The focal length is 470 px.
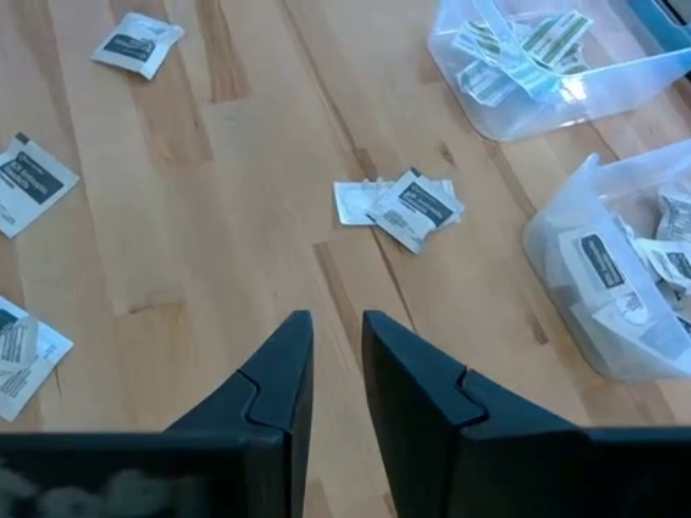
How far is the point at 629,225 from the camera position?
372 millimetres

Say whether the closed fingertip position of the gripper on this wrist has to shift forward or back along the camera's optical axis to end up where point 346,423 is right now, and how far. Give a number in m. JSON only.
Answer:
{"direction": "forward", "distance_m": 0.164}

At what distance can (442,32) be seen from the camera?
16.01 inches

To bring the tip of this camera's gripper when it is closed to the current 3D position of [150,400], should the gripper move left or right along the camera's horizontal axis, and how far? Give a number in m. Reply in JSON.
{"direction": "left", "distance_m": 0.109}

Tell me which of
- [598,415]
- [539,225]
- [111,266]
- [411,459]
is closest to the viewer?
[411,459]

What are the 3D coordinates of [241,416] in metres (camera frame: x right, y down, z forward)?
(-0.014, 0.021, 0.060)

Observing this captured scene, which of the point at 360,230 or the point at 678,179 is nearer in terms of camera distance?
the point at 360,230

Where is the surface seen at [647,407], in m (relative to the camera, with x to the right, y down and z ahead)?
(0.195, 0.097, 0.322)

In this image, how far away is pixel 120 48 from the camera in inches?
13.21

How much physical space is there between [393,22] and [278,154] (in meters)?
0.179

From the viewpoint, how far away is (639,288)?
10.61 inches

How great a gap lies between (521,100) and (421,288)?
16.9 centimetres

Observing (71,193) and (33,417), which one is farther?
(71,193)

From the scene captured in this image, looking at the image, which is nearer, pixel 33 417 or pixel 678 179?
pixel 33 417

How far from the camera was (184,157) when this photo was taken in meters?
0.317

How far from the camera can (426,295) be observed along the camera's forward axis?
318 millimetres

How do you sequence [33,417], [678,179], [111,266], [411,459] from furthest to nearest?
[678,179], [111,266], [33,417], [411,459]

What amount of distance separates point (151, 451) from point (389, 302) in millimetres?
281

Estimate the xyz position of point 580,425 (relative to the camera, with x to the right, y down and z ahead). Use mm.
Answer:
(146, 104, 307)

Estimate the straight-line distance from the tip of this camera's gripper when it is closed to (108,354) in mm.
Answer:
203

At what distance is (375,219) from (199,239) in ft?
0.393

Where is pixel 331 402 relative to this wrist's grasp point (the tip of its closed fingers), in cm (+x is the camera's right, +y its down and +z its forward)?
(-0.9, 6.6, 16.7)

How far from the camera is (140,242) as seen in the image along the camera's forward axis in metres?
0.286

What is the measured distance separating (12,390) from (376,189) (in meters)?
0.257

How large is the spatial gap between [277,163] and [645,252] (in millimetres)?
261

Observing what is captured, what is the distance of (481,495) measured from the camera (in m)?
0.057

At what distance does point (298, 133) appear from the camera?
34.6 centimetres
